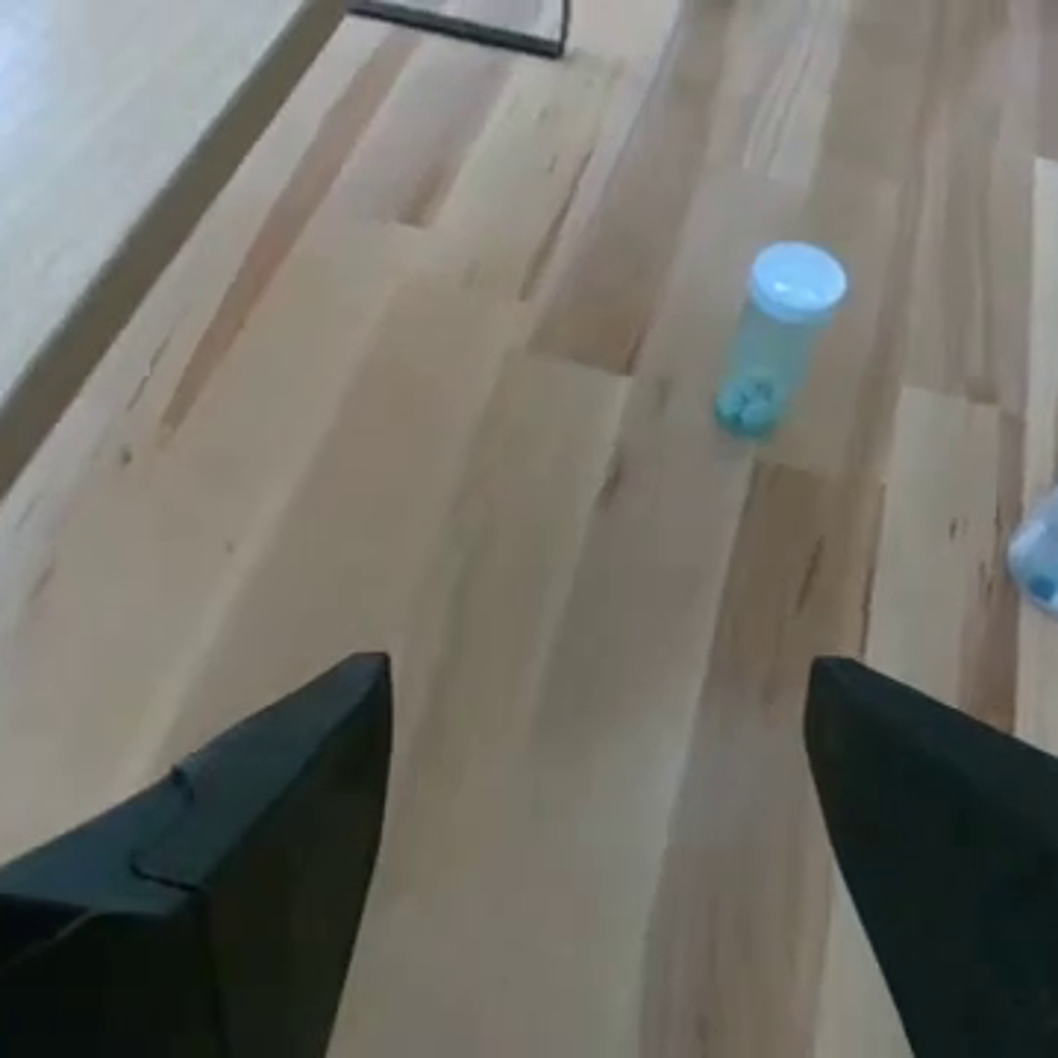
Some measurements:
**Work out how far the white cap seen at (797, 277) is from the camera's viewpoint.
Options: 11.6 cm | 17.6 cm | 26.8 cm | 7.6 cm**
26.8 cm

**What's the grasp width for the white cap seen at (797, 277)?
Options: 10.3 cm | 2.7 cm | 20.2 cm | 5.3 cm**
2.7 cm

